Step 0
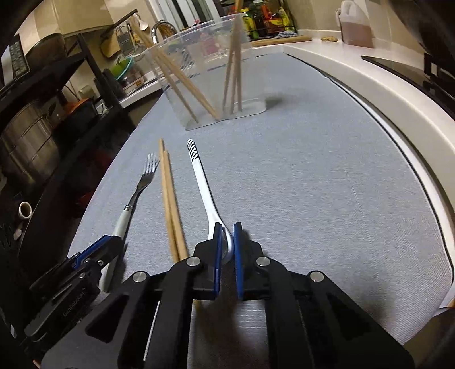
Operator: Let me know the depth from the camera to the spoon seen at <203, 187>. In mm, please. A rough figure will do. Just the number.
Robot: 175
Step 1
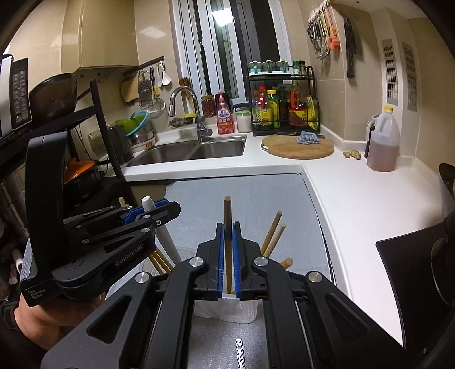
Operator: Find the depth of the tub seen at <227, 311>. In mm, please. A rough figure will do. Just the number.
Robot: 234
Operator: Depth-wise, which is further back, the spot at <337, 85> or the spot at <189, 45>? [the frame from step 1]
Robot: spot at <189, 45>
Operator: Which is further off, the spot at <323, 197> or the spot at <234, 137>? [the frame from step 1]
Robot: spot at <234, 137>
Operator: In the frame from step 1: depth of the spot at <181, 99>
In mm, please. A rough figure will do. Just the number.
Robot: 1084
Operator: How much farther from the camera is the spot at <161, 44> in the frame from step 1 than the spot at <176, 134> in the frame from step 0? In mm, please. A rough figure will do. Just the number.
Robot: 595
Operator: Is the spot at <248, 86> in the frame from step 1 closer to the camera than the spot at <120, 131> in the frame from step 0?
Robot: No.
